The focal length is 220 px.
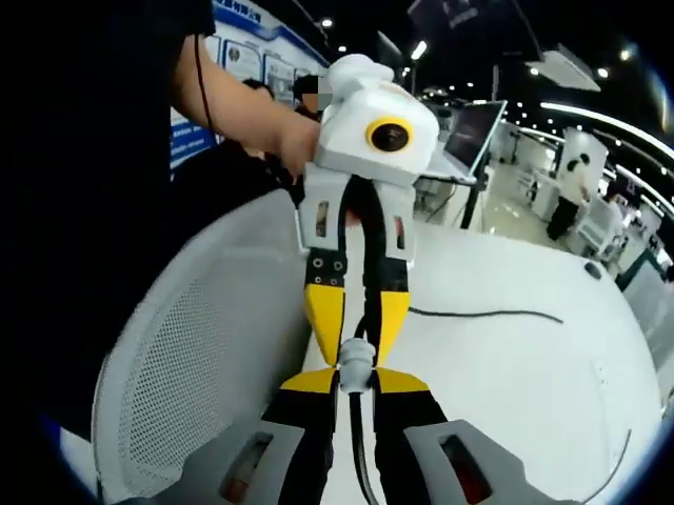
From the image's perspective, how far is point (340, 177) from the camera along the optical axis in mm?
148

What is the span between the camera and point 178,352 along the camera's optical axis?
0.515 ft

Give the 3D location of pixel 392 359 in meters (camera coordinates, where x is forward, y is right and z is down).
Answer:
(0.273, 0.060, 0.130)

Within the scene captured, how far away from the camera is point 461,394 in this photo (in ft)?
0.742

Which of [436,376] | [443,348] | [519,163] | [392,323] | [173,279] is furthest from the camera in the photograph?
[519,163]

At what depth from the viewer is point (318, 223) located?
14.2 cm

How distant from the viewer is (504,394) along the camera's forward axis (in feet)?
0.704

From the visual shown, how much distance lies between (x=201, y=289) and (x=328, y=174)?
18.3 cm

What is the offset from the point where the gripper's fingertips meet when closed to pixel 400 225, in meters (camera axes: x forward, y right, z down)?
(0.033, 0.035, -0.088)

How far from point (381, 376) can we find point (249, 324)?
207 millimetres

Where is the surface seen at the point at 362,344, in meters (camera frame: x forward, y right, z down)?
(0.120, 0.009, 0.047)

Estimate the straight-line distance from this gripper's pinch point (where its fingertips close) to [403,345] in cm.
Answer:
18.9

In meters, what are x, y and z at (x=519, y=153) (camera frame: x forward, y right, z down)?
(3.530, 3.991, -2.524)

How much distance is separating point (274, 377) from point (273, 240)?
192 millimetres

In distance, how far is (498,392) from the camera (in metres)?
0.219

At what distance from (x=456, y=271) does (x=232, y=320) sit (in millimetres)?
415

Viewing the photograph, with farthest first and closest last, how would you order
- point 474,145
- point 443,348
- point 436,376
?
point 474,145
point 443,348
point 436,376

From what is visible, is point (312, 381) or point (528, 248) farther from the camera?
point (528, 248)

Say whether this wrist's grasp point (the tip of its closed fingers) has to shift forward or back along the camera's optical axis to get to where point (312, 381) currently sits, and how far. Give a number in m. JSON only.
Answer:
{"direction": "back", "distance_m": 0.037}

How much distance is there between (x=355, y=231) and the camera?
1.715ft

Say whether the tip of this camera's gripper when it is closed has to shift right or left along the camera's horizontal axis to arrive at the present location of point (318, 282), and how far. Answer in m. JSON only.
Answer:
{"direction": "left", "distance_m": 0.021}

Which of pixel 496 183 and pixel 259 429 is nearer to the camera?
pixel 259 429

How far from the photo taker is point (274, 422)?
5.6 cm

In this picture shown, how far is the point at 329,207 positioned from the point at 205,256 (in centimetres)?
16.9

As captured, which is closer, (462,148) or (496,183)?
(462,148)

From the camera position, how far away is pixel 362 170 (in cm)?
14.1

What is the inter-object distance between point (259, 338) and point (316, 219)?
19.4 cm
